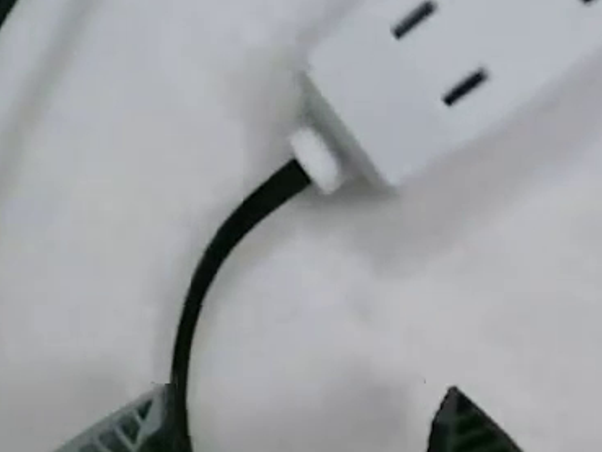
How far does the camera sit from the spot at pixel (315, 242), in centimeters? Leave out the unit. 14.2
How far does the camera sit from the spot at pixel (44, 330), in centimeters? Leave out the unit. 15.2
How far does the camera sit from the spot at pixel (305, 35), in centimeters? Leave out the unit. 14.7
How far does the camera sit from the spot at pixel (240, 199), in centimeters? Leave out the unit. 14.8
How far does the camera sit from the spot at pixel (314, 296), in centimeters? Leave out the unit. 14.3
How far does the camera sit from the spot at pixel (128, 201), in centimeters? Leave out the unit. 15.0
